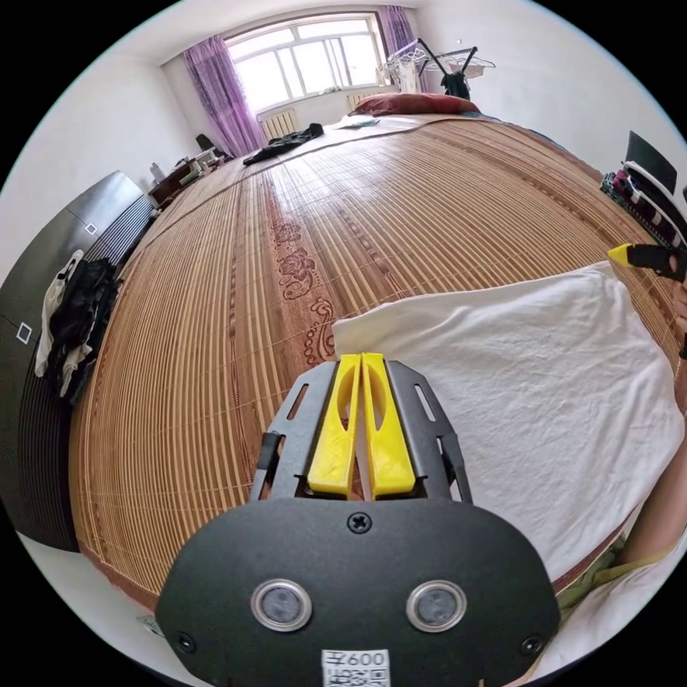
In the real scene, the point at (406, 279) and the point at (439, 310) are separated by 8.5 centimeters, point to point.
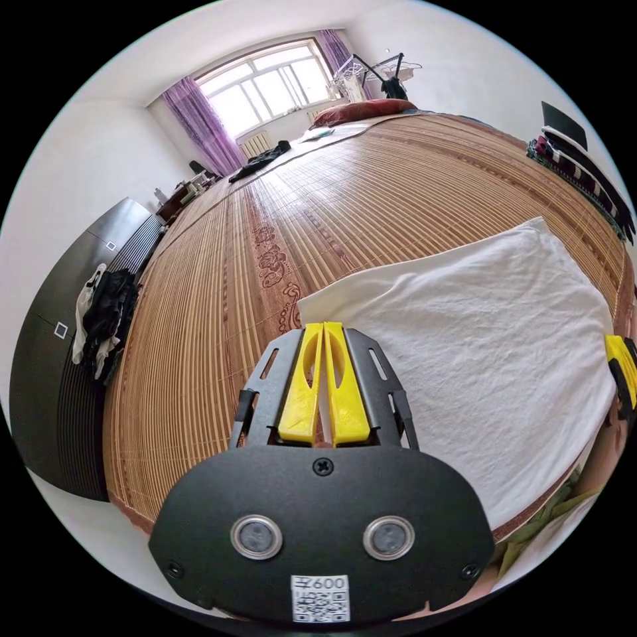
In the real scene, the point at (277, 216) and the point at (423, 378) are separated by 50.9 centimeters, point to point.
